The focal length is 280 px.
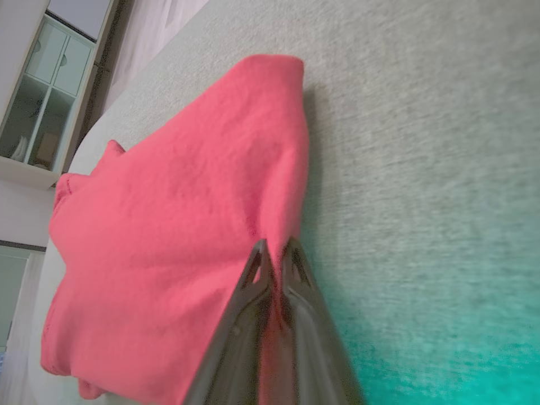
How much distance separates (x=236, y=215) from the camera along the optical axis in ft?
0.327

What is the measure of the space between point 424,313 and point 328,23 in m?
0.127

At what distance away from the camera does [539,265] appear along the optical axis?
0.197 ft

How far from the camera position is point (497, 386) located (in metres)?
0.059

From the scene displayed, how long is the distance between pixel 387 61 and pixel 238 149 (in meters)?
0.062

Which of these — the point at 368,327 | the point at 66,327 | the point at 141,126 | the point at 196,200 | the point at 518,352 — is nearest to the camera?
the point at 518,352

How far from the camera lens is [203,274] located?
0.335 feet

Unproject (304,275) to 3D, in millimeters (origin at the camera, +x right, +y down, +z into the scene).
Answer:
(10, 21, 79)

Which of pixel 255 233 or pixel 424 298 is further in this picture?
pixel 255 233

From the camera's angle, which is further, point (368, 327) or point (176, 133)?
point (176, 133)

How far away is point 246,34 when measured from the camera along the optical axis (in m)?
0.184

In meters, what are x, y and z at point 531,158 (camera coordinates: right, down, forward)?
(0.065, -0.011, 0.067)

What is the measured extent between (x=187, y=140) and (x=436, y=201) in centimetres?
9.2

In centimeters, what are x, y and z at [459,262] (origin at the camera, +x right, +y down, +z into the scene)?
(5.0, 1.6, 7.1)

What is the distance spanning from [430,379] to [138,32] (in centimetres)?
255.1

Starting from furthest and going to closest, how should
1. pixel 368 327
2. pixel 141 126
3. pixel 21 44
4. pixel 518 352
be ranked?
pixel 21 44 → pixel 141 126 → pixel 368 327 → pixel 518 352

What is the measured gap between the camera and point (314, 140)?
115 millimetres

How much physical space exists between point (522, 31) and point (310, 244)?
88 mm

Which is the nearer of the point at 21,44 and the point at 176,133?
the point at 176,133

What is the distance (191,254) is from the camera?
0.105 m

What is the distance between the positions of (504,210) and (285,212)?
0.059 m

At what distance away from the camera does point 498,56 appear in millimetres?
78

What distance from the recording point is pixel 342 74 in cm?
11.5
